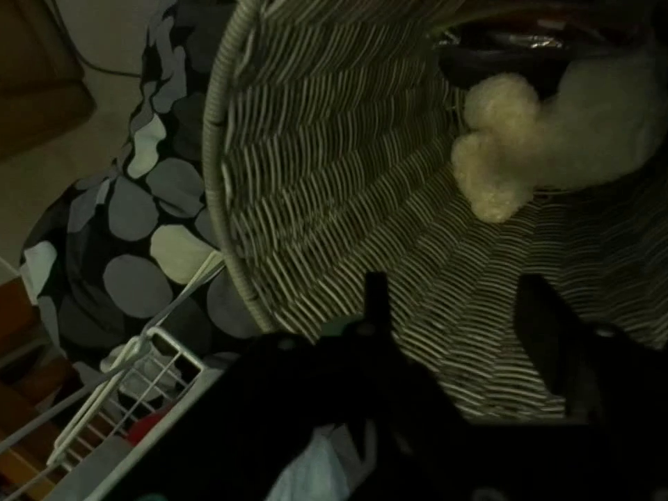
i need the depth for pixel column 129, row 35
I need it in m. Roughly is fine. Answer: 1.44 meters
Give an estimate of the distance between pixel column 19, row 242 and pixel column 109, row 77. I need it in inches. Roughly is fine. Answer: 28 inches
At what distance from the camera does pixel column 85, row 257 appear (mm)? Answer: 730 millimeters
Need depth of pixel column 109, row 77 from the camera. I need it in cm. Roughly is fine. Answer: 153 centimeters
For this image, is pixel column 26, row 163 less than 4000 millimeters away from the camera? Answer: Yep
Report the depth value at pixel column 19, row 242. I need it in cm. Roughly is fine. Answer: 183 centimeters
